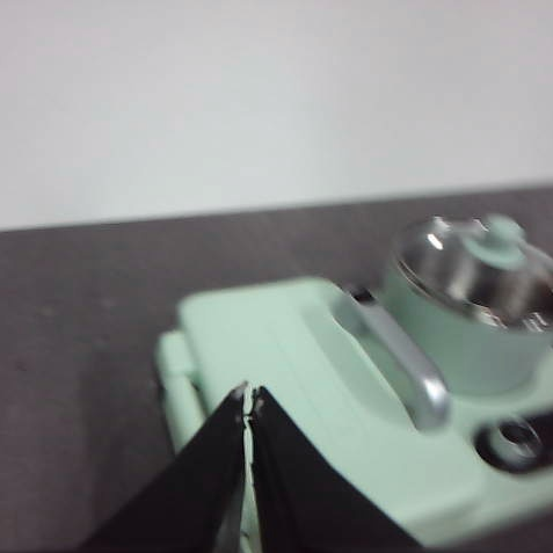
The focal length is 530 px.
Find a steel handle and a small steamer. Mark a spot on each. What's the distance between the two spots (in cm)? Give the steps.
Steel handle: pixel (397, 354), depth ≈ 39.4 cm
Small steamer: pixel (484, 319), depth ≈ 40.5 cm
Gap in the image plane ≈ 7.4 cm
Depth gap = 40.5 - 39.4 = 1.1 cm
Total distance = √(gap in the image plane² + depth gap²) = √(7.4² + 1.1²) = 7.5 cm
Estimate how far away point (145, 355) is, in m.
0.543
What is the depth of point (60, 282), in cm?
63.2
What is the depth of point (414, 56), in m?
0.790
